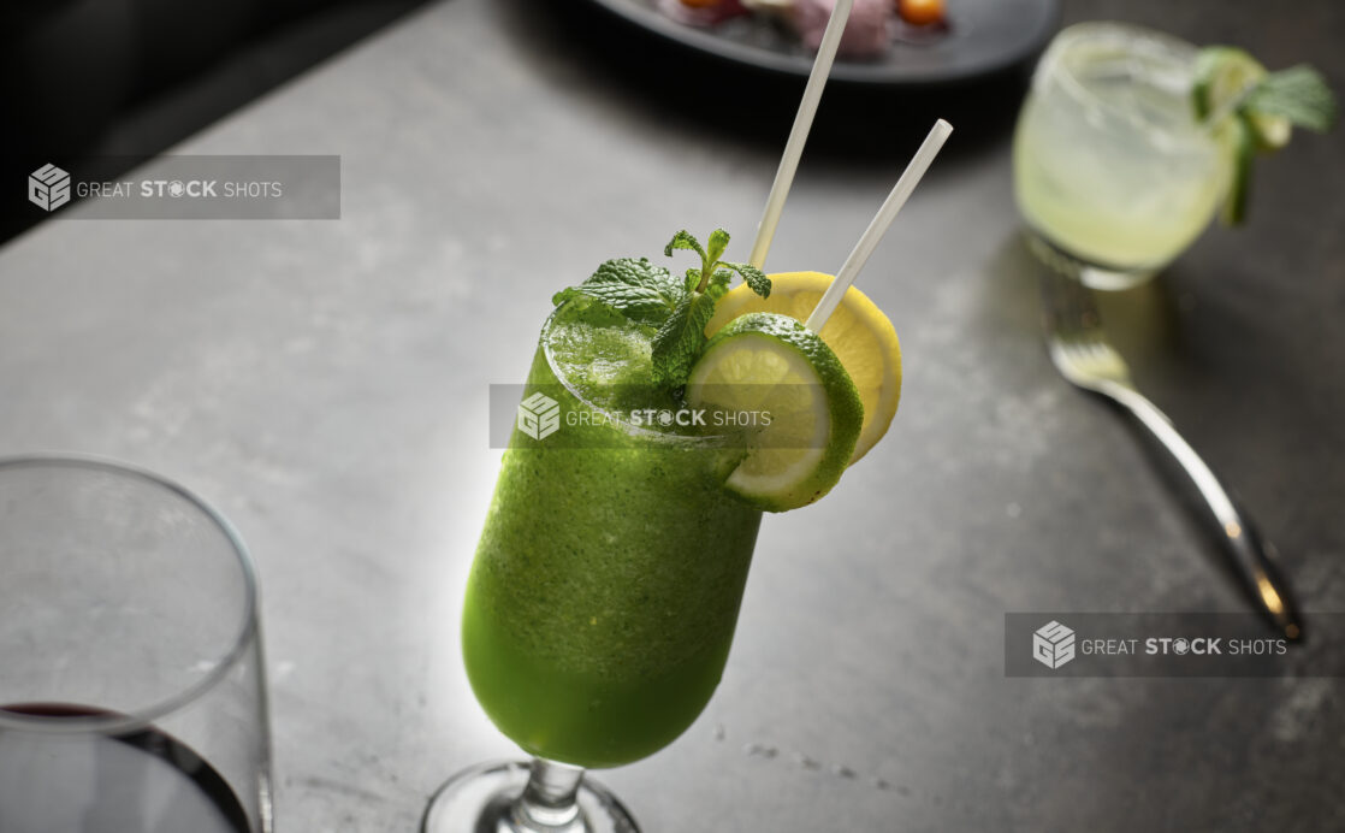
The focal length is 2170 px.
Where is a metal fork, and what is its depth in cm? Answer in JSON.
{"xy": [1117, 385], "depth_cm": 84.9}
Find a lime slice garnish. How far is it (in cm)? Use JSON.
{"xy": [780, 408], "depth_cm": 51.7}
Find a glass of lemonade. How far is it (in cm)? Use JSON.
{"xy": [1115, 155], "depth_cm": 87.0}
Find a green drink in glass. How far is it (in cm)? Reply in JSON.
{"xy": [604, 563], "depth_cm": 53.9}
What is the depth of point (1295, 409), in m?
0.89
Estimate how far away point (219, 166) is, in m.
0.83
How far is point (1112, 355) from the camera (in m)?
0.87
